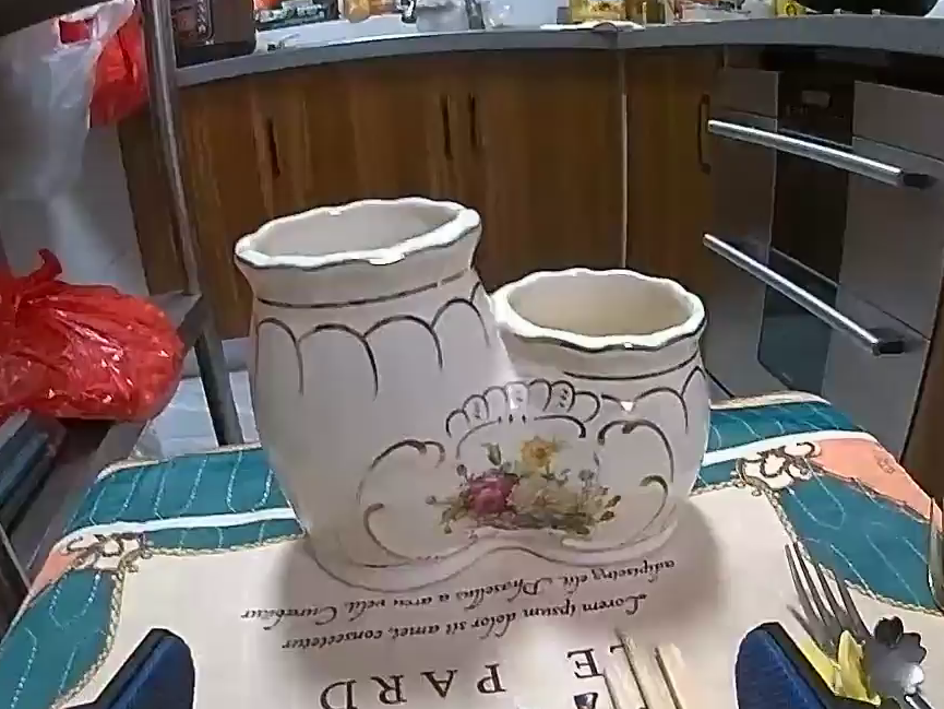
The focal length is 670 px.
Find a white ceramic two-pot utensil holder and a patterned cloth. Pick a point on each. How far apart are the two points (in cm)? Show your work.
White ceramic two-pot utensil holder: pixel (468, 400), depth: about 21.7 cm
Patterned cloth: pixel (293, 652), depth: about 22.9 cm
Difference in the image plane: about 10.9 cm
Depth difference = 22.9 - 21.7 = 1.2 cm
Straight-line distance = sqrt(difference in the image plane^2 + depth difference^2) = sqrt(10.9^2 + 1.2^2) = 11.0 cm
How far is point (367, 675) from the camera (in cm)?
22.0
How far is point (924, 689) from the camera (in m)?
0.185
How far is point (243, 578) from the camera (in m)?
0.263
